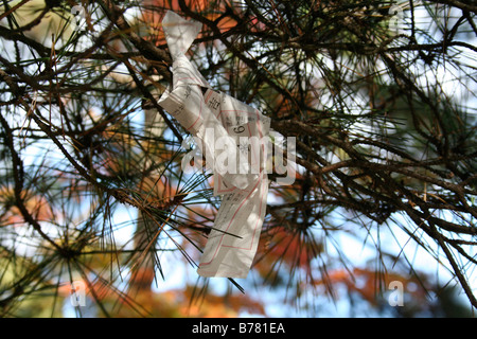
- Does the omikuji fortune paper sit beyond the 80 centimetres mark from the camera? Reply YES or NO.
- NO.
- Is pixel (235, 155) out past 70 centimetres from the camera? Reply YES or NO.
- NO.
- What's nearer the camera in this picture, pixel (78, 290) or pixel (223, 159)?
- That's pixel (223, 159).
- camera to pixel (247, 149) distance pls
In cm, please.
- Estimated at 40.4 centimetres.
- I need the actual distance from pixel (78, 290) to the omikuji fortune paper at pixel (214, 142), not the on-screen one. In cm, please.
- That's roughly 17.5 centimetres.
